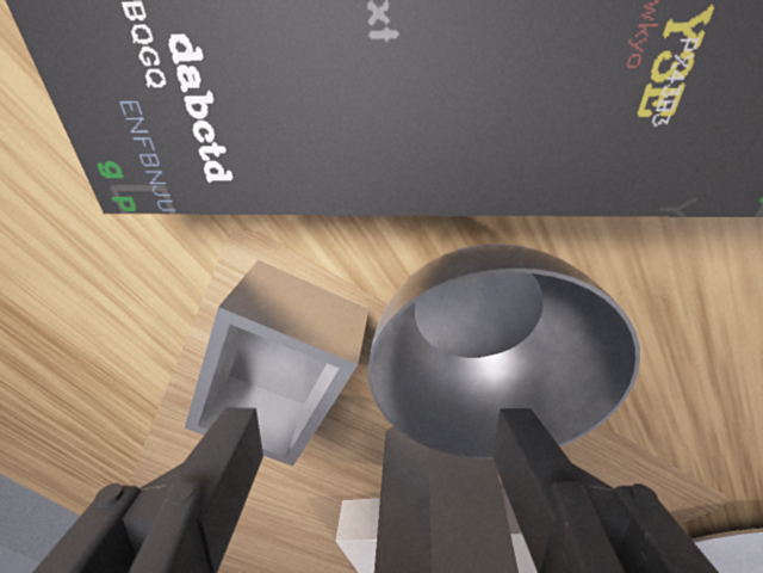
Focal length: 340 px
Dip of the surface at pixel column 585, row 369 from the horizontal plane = 76 degrees
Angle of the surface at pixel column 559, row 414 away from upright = 6 degrees
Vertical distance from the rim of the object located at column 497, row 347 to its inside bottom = 1.6 inches
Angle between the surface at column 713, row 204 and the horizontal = 0 degrees
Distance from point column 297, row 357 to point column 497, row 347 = 3.9 inches
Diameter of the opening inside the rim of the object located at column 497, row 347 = 3.4 inches
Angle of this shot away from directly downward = 32 degrees
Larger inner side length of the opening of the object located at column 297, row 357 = 2.7 inches
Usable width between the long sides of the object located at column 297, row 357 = 1.7 inches
